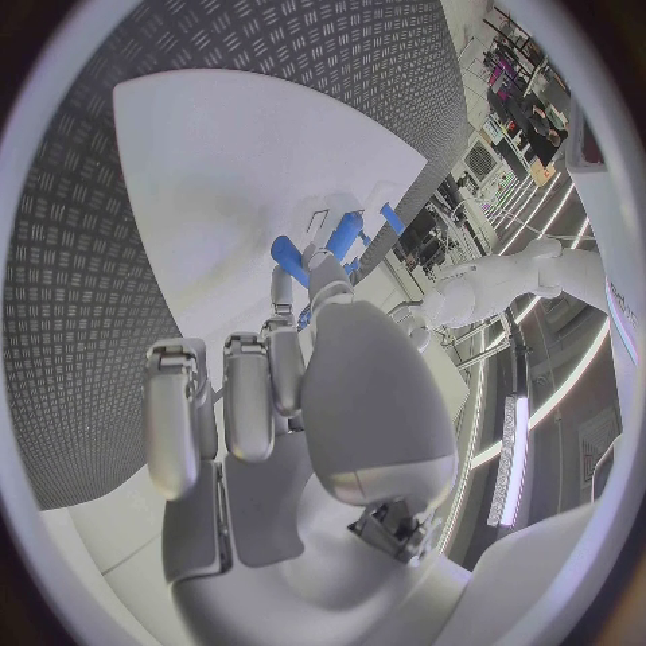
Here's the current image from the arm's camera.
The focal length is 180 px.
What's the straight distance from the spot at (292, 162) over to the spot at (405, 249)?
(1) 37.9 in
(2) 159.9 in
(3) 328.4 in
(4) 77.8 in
(4)
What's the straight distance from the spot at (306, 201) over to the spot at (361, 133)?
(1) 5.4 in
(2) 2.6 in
(2)
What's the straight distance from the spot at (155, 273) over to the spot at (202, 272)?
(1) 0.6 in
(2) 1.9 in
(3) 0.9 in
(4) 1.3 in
(4)
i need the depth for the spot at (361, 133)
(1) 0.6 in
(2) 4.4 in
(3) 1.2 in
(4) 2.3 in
(2)
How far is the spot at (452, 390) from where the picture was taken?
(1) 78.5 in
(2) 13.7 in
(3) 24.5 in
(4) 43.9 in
(4)
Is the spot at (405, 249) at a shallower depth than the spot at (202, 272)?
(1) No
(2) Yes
(1)
